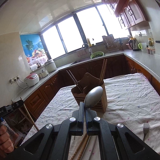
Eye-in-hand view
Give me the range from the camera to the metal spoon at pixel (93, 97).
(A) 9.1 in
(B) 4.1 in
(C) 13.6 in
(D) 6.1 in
(B) 4.1 in
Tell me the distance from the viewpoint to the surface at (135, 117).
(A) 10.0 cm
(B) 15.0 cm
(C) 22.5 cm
(C) 22.5 cm
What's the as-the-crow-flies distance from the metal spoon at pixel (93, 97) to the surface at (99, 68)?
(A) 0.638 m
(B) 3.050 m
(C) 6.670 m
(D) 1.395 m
(D) 1.395 m
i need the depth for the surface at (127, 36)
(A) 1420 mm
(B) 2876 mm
(A) 1420 mm
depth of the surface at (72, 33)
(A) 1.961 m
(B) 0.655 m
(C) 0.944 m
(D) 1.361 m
(A) 1.961 m
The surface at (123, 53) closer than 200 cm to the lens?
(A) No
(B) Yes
(B) Yes
